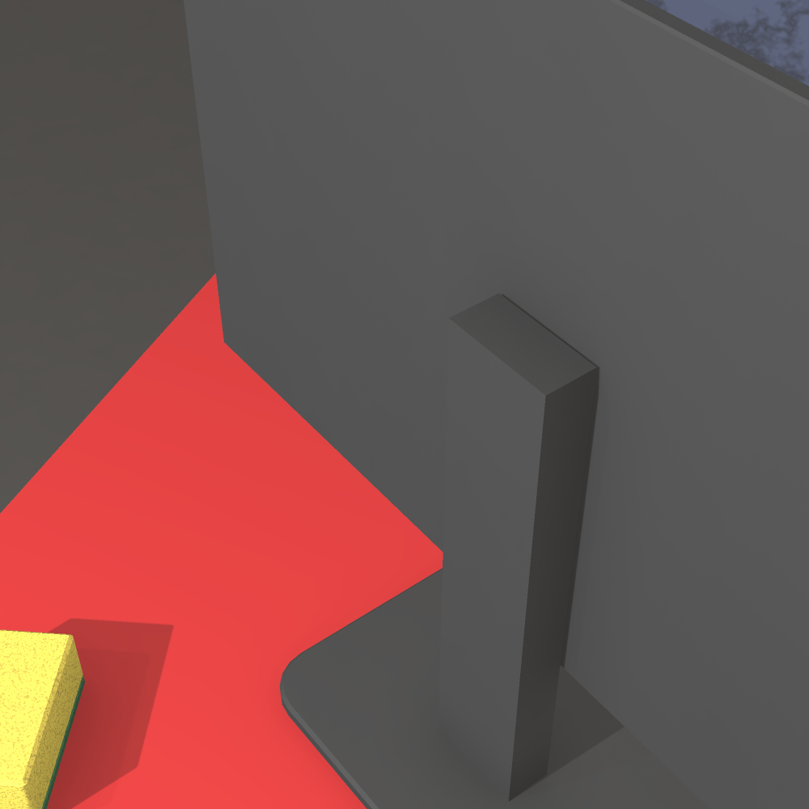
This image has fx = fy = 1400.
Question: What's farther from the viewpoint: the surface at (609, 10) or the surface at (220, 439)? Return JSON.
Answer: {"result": "surface at (220, 439)"}

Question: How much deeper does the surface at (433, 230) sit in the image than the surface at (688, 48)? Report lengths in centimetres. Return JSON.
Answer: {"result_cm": 15.8}

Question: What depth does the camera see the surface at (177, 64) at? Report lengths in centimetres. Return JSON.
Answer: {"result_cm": 276.5}

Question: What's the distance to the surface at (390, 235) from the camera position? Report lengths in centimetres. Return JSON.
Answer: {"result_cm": 59.4}

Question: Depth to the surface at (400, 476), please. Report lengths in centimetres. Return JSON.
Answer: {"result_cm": 68.8}

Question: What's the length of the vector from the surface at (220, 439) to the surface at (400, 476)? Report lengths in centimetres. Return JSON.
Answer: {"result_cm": 22.6}

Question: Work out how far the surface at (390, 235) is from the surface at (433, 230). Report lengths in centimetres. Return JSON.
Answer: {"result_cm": 3.5}

